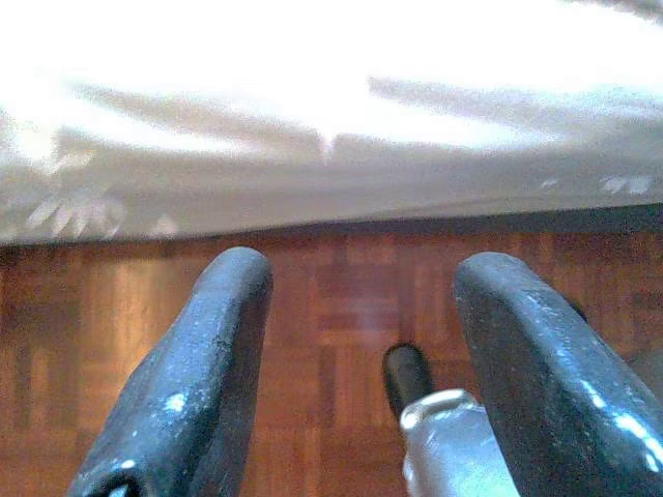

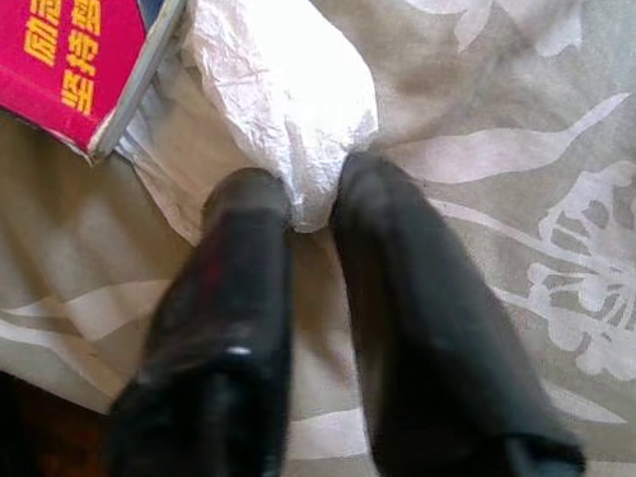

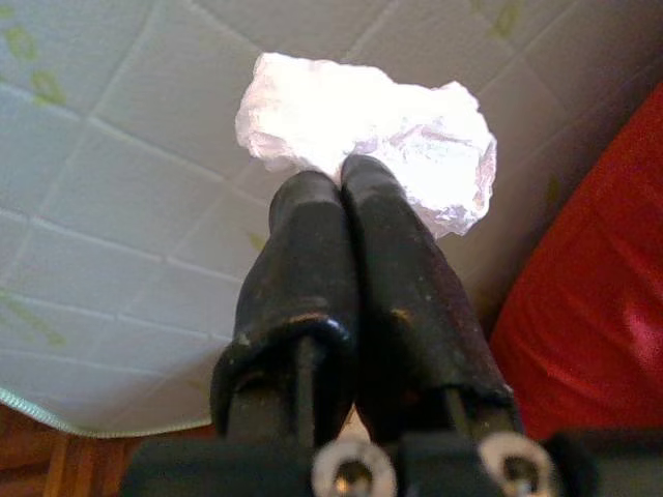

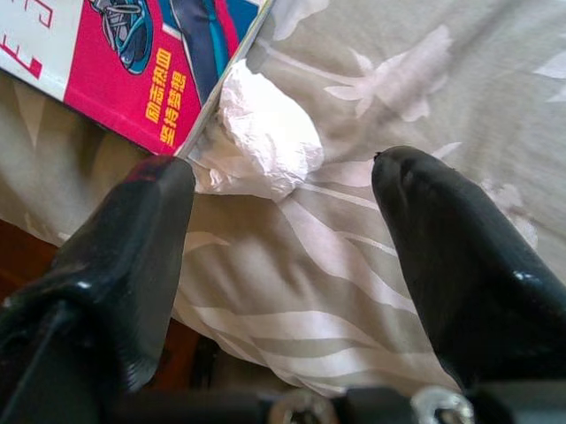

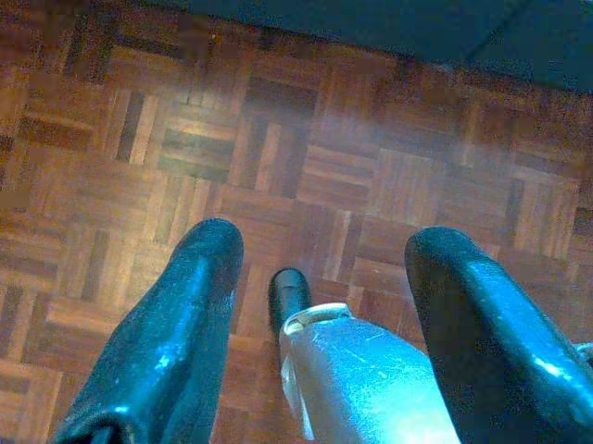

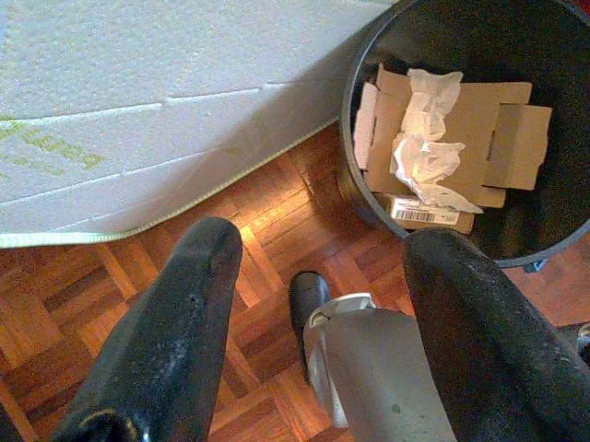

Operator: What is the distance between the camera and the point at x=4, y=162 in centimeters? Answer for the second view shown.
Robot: 10.7 cm
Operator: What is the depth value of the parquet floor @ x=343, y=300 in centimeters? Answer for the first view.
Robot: 64.8 cm
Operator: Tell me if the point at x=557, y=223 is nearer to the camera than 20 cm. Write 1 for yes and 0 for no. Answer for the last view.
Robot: 0
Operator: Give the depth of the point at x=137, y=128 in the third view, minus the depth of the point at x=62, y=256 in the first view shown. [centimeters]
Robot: -37.9 cm
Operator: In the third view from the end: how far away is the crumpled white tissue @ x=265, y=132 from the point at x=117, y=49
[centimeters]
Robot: 6.6 cm
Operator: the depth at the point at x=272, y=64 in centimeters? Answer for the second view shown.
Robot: 9.6 cm
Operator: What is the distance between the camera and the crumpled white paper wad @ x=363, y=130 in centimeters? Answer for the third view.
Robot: 10.4 cm
